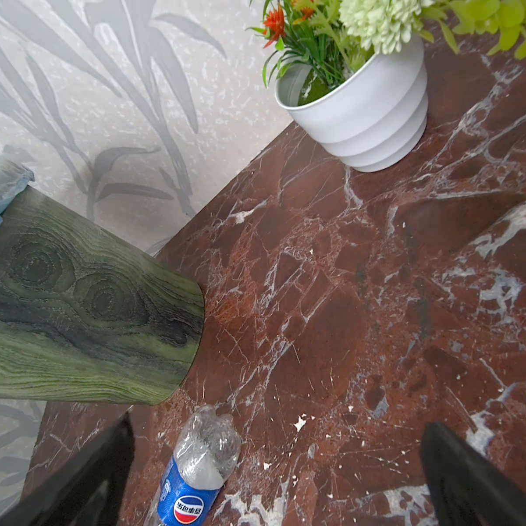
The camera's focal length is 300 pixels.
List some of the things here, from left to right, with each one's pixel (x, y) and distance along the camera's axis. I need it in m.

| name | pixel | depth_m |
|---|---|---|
| plastic Pepsi bottle | [207, 449] | 0.271 |
| white flower pot | [372, 121] | 0.254 |

